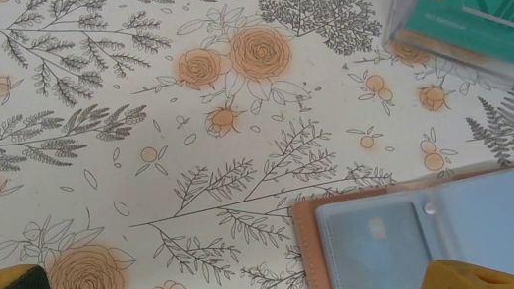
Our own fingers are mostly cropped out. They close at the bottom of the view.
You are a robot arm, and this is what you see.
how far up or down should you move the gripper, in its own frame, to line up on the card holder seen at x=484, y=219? down 60 millimeters
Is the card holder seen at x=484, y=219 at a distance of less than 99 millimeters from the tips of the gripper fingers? no
